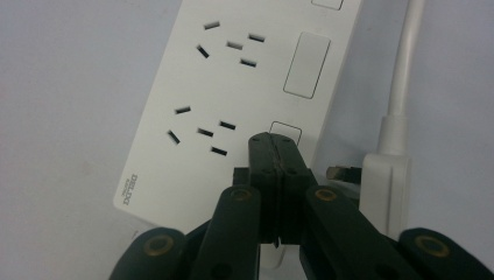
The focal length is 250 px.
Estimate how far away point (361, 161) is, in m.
0.13
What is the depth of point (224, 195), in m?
0.07
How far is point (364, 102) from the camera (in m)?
0.14
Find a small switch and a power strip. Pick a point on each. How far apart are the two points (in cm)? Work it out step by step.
Small switch: pixel (312, 46), depth ≈ 11.6 cm
Power strip: pixel (253, 61), depth ≈ 12.0 cm
Offset in the image plane ≈ 2.8 cm
Depth offset = 12.0 − 11.6 = 0.4 cm
Total distance = √(offset in the image plane² + depth offset²) = √(2.8² + 0.4²) = 2.8 cm
